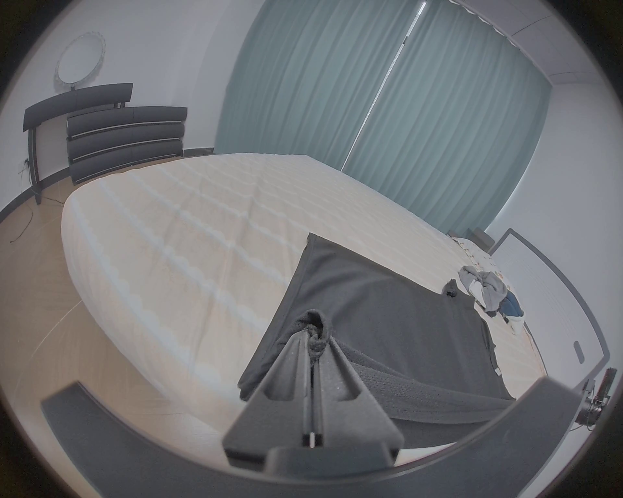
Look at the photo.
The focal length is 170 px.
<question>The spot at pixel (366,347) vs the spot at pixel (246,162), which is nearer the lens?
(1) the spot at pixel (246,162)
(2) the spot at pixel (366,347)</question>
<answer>2</answer>
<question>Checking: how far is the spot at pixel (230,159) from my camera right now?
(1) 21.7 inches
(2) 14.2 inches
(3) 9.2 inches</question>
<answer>1</answer>
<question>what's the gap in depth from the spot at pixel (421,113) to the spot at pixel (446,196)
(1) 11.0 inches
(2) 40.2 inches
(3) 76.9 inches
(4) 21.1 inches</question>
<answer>1</answer>
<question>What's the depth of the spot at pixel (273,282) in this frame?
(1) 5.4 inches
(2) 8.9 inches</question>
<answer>2</answer>
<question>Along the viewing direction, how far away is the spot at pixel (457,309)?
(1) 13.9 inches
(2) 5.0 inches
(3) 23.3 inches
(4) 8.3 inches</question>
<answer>1</answer>
